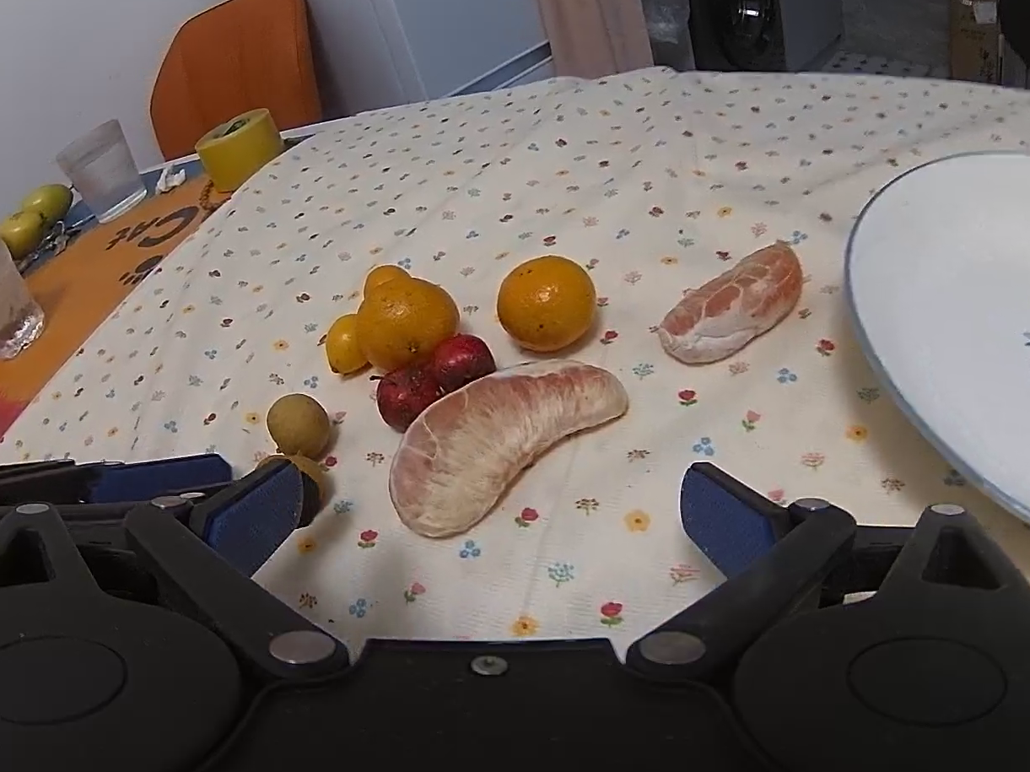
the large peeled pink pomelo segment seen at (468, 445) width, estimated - 3.7 centimeters
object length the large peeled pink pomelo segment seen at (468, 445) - 8.5 centimeters
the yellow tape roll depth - 53.4 centimeters
